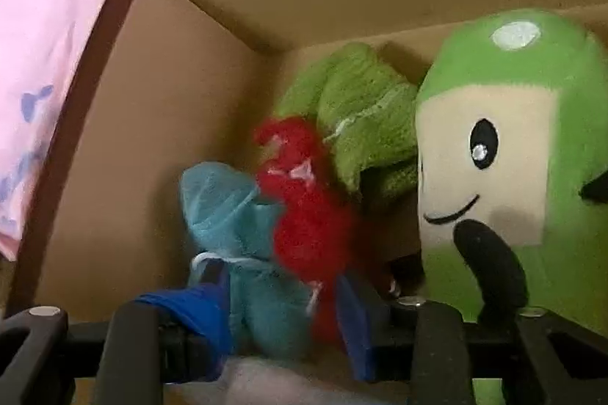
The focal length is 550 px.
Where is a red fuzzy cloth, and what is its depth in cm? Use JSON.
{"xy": [310, 215], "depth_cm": 20.5}
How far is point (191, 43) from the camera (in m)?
0.286
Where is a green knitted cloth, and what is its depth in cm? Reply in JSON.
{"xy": [355, 112], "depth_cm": 22.5}
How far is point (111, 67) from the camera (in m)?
0.249
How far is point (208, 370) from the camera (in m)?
0.098
